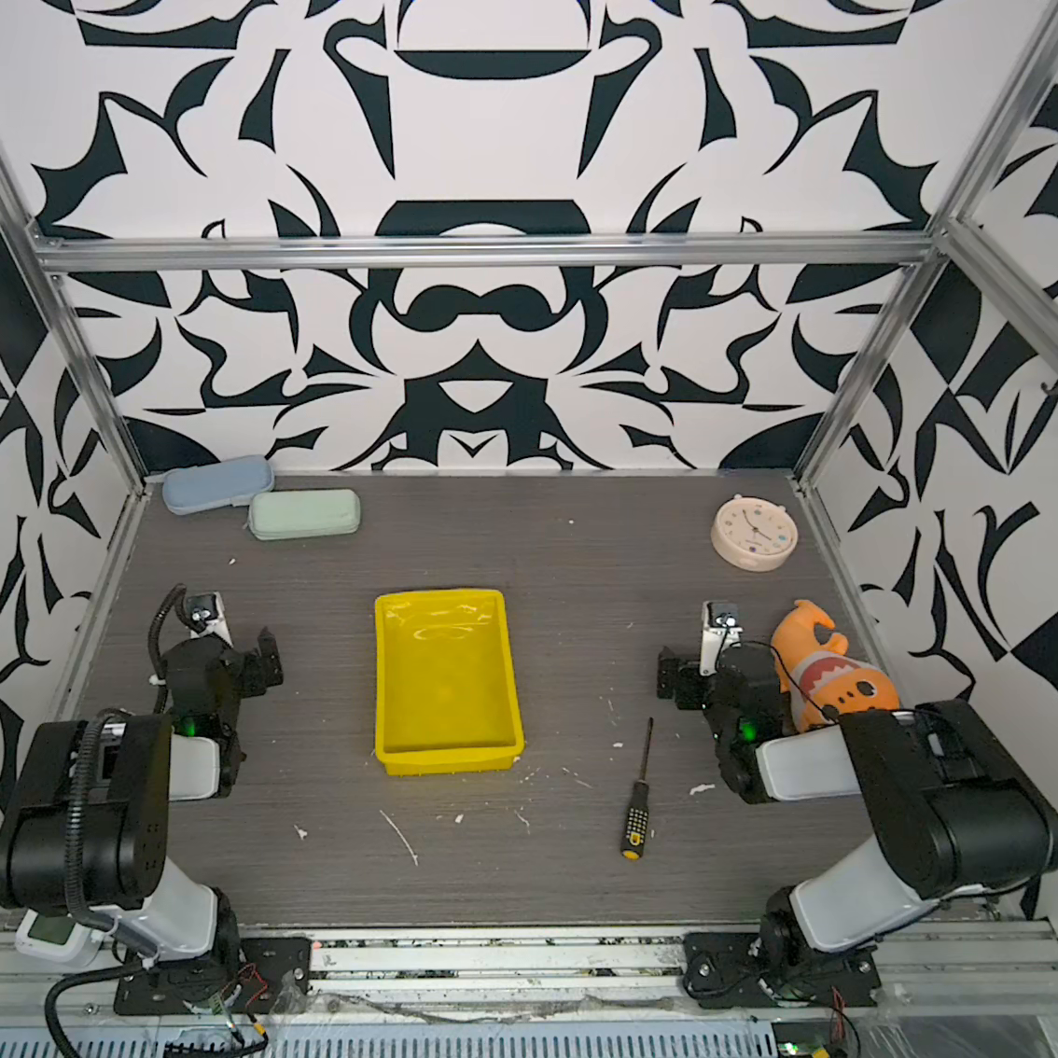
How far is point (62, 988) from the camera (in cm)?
65.1
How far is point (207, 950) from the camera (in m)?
0.640
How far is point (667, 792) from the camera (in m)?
0.879
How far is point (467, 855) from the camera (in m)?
0.841
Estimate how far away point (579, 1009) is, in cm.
73.3
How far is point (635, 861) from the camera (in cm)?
82.5
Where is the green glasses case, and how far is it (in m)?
(313, 510), 1.145 m
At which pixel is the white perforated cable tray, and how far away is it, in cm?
(537, 1044), 71.8 cm
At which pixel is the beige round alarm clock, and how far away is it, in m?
(752, 534), 1.122 m
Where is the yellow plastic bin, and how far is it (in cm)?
(448, 701), 97.2 cm
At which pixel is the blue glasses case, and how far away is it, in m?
(185, 491), 1.181 m
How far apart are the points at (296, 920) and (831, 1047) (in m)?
0.573
